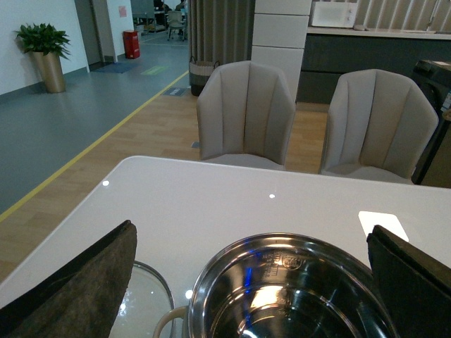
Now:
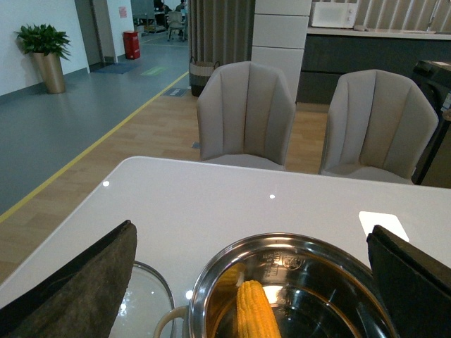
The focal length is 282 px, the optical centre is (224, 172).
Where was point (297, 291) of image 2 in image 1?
[297, 292]
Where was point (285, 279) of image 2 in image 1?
[284, 279]
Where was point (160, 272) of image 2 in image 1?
[160, 272]
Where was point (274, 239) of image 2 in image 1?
[274, 239]
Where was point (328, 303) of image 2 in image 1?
[328, 304]
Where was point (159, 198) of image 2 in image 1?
[159, 197]
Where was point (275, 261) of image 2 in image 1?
[275, 261]
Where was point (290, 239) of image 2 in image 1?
[290, 239]
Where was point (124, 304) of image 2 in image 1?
[124, 304]
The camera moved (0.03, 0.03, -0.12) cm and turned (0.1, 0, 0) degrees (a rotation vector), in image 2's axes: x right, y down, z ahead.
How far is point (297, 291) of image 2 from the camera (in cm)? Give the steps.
Same point in image 1: (297, 292)
Lens distortion: small
Corrected for the turn = (297, 292) rotated by (-0.1, 0, 0) degrees = (297, 293)
Shift in y = 293 - 291 = 2 px, too small to triangulate
Depth by eye ≈ 39.5 cm
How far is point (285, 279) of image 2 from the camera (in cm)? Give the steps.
Same point in image 1: (284, 279)
Lens distortion: small
Corrected for the turn = (284, 279) rotated by (-0.1, 0, 0) degrees = (284, 280)
Shift in x = 284 - 285 = -1 px, too small to triangulate
Depth by eye ≈ 39.7 cm
